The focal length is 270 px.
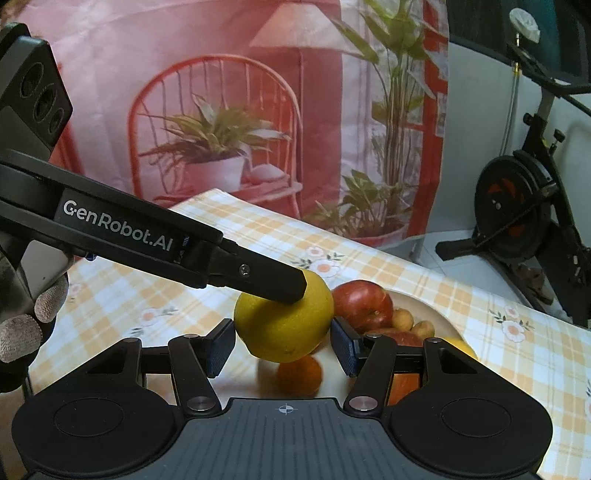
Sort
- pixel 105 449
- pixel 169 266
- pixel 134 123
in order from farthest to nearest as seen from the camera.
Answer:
pixel 134 123
pixel 169 266
pixel 105 449

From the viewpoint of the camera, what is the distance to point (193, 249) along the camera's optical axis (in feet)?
0.27

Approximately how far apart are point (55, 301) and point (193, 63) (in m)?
0.57

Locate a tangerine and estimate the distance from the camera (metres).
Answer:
(299, 375), 0.204 metres

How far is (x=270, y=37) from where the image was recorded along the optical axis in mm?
466

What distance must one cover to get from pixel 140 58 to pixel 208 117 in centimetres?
22.0

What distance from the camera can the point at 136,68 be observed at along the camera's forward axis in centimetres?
42.3

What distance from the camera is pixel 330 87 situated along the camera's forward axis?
0.57 meters

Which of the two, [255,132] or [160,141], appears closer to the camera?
[160,141]

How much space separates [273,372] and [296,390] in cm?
3.0

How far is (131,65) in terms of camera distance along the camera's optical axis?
415 millimetres

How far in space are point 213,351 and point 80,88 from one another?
65.6 centimetres

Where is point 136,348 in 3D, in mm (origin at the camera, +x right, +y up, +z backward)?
(-49, -31, -80)

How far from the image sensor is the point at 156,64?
1.425 ft

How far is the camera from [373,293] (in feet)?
0.77

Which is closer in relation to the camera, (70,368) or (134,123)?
(70,368)

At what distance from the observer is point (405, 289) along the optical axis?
32.3 centimetres

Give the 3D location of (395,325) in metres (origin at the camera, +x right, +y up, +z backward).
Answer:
(0.109, -0.065, -0.247)
